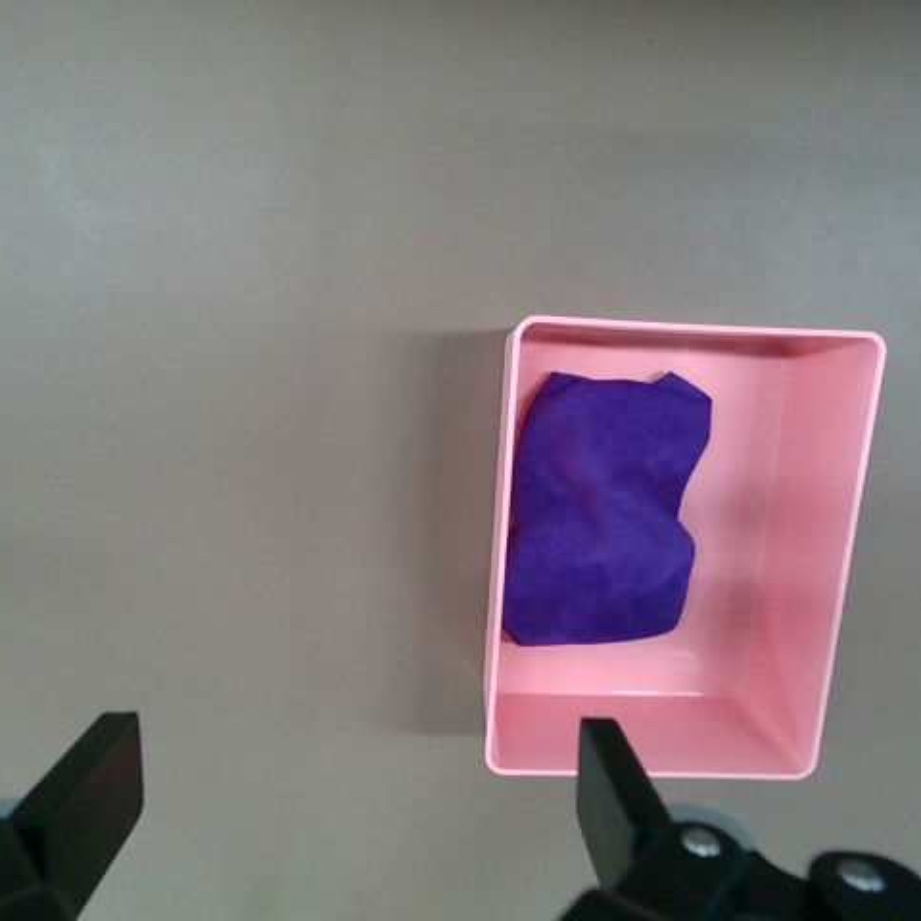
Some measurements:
the cloth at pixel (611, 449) depth along approach from the fingertips: 398mm
the cloth left or right of hand: right
vertical aim offset for the cloth, gripper frame: 24mm up
